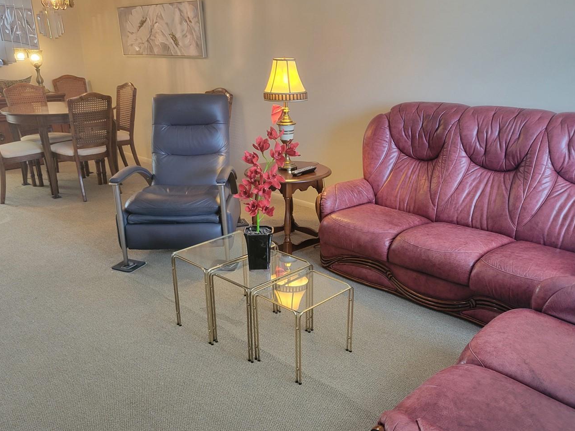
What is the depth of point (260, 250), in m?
2.524
